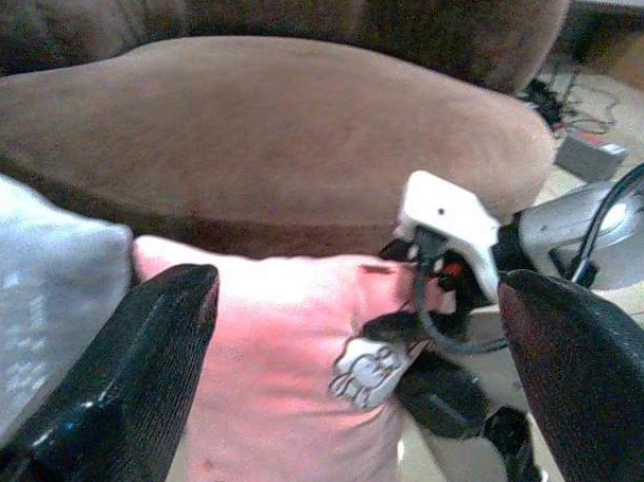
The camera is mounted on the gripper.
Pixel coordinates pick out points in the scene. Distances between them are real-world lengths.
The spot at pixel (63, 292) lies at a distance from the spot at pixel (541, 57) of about 29.7 inches.
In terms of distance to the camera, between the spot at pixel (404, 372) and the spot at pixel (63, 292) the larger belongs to the spot at pixel (404, 372).
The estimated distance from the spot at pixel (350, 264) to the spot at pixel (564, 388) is 10.9 inches.
